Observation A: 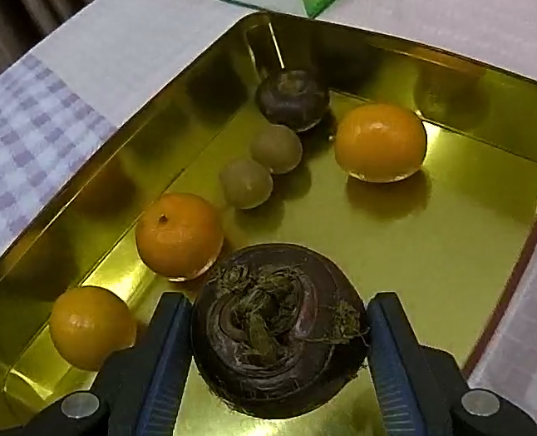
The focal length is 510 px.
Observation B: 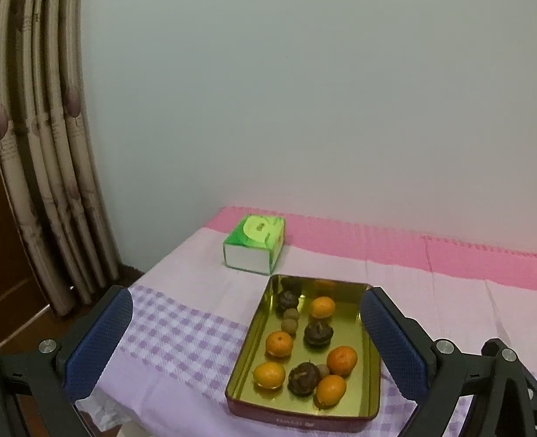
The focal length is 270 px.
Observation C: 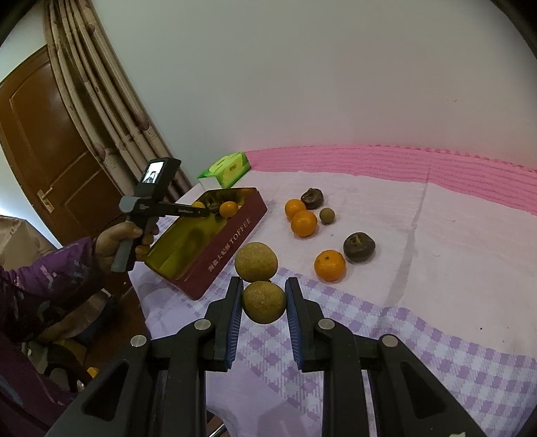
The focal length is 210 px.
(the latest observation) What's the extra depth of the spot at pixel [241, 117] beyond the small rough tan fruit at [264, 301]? Roughly 59.4 centimetres farther from the camera.
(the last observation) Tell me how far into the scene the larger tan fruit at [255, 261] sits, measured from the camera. The camera is 11.7 centimetres from the larger tan fruit at [255, 261].
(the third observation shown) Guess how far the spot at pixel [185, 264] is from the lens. It's roughly 39.8 centimetres from the lens.
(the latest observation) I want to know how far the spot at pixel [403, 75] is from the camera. That's 30.2 centimetres.
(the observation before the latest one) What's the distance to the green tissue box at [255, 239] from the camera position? That's 51.6 centimetres.
